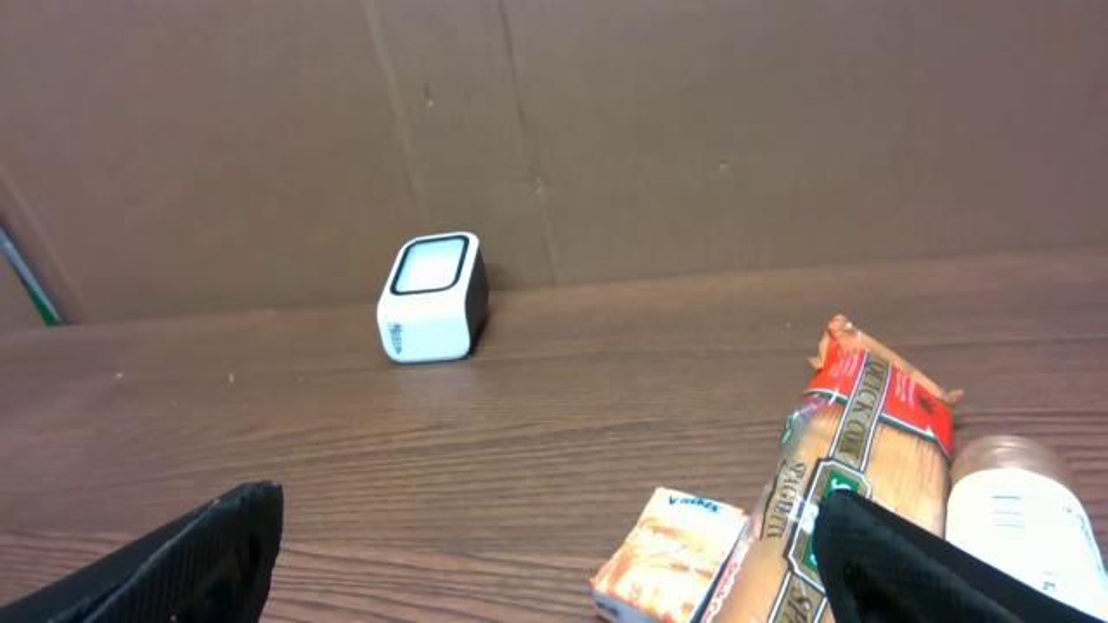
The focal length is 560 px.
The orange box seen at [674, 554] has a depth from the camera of 27 cm.
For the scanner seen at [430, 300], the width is 11 cm.
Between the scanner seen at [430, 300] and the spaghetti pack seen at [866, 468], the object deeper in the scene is the scanner.
